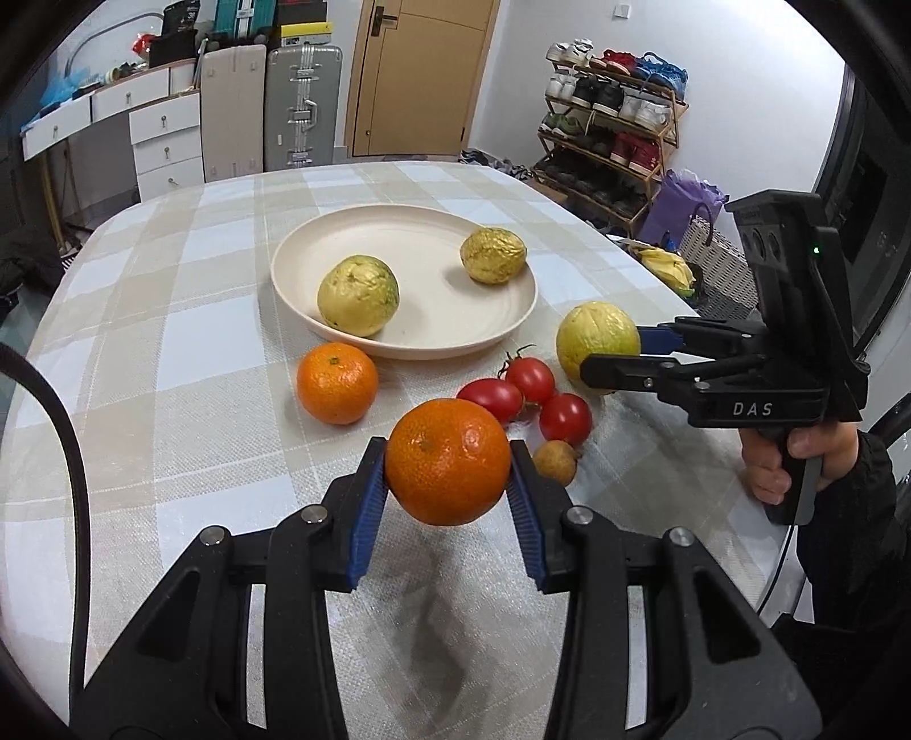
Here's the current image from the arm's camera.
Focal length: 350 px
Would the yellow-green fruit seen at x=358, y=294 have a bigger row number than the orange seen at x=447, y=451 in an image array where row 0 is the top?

No

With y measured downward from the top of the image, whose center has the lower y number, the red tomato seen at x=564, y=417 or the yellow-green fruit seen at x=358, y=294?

The yellow-green fruit

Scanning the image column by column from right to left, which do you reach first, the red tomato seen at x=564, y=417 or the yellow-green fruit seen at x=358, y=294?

The red tomato

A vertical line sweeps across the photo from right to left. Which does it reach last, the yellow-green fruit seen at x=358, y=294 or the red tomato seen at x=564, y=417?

The yellow-green fruit

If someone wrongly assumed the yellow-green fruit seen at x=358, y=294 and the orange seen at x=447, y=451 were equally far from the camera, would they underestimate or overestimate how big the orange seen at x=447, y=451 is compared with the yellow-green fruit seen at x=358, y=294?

Overestimate

